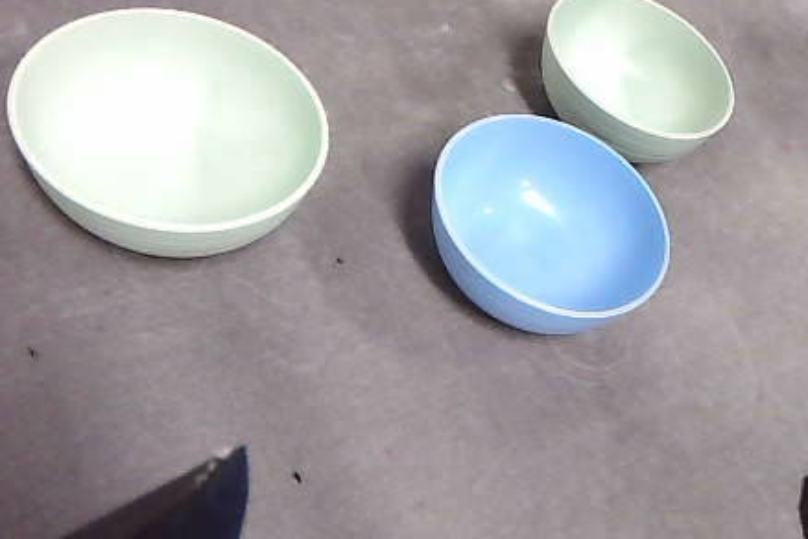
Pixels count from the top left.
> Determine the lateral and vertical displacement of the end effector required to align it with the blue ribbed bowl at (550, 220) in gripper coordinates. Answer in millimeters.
right by 12 millimeters; down by 58 millimeters
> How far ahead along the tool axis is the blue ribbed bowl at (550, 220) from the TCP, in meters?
about 0.376 meters
